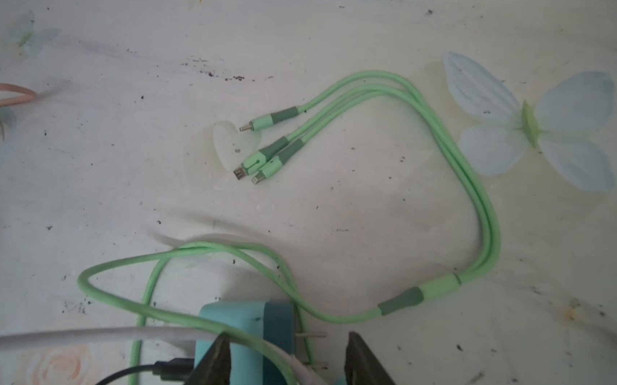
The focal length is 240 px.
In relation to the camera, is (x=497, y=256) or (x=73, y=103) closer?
(x=497, y=256)

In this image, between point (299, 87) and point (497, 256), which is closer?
point (497, 256)

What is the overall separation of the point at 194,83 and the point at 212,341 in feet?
0.521

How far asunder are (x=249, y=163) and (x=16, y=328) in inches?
6.40

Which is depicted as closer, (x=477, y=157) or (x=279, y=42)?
(x=477, y=157)

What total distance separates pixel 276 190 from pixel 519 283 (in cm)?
14.3

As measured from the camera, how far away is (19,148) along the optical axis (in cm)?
15.6

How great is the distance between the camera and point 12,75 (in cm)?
17.4

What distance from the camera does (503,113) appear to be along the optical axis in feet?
0.564

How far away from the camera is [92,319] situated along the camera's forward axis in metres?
0.125

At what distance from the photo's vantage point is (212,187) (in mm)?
151

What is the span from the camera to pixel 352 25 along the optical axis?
0.629 feet

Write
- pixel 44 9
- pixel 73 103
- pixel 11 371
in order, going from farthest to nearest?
pixel 44 9, pixel 73 103, pixel 11 371

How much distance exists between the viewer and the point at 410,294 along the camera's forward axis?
131 millimetres

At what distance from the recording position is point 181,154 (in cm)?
15.7

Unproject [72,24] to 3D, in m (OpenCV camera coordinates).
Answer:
(-0.191, -0.127, 0.188)

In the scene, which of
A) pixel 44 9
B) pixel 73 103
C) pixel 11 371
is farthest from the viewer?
pixel 44 9

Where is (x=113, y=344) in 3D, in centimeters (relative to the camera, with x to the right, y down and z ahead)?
(-10.9, 7.9, 12.2)

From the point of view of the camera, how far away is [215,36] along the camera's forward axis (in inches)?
7.35

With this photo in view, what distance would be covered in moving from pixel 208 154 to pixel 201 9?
0.391 feet

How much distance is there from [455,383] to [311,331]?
0.248ft

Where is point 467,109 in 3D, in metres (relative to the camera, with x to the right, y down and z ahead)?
(0.102, -0.050, 0.172)

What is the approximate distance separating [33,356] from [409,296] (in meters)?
0.211
